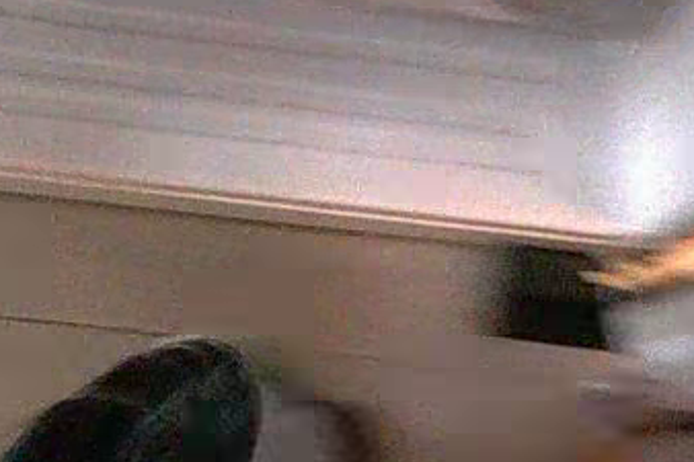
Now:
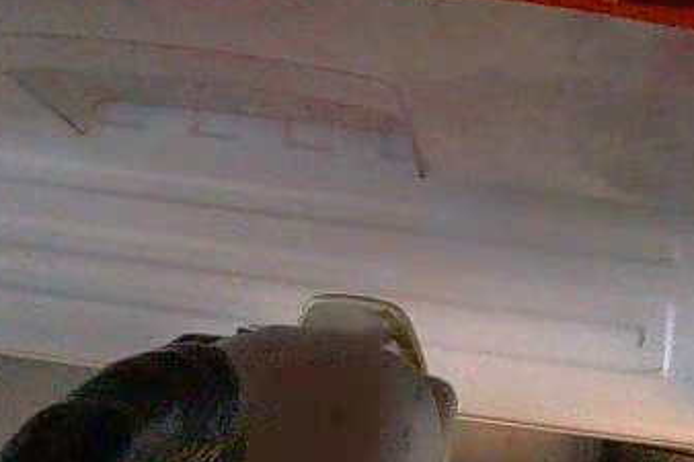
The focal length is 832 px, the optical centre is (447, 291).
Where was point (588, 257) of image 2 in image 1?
[483, 76]
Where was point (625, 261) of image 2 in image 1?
[513, 79]
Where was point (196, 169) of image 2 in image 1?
[144, 1]
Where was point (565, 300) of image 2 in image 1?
[465, 112]
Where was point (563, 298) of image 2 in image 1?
[463, 110]
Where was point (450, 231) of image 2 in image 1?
[367, 54]
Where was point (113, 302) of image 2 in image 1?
[73, 120]
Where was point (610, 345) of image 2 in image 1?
[502, 149]
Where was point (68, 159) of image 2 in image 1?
out of view
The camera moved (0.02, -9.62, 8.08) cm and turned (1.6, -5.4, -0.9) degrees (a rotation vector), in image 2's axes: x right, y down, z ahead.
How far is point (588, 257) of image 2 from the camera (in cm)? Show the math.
Match in image 1: (483, 76)
Lens distortion: small
Corrected for the turn = (483, 76) rotated by (-1.6, 5.4, 0.9) degrees = (565, 100)
Shift in y = 100 - 257 = -157 px
Pixels from centre = 100 - 291 = -191 px
Depth = (focal length × move down - pixels from centre × move ahead) / shift = (832 × (-9.62) - (-191) × 8.08) / (-157) = (-8003.84 - (-1543.28)) / (-157) = -6460.56 / (-157) = 41.2 cm
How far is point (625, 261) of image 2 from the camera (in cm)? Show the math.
Match in image 1: (513, 79)
Lens distortion: small
Corrected for the turn = (513, 79) rotated by (-1.6, 5.4, 0.9) degrees = (595, 103)
Shift in y = 103 - 261 = -158 px
Pixels from centre = 103 - 291 = -188 px
Depth = (focal length × move down - pixels from centre × move ahead) / shift = (832 × (-9.62) - (-188) × 8.08) / (-158) = (-8003.84 - (-1519.04)) / (-158) = -6484.8 / (-158) = 41.0 cm
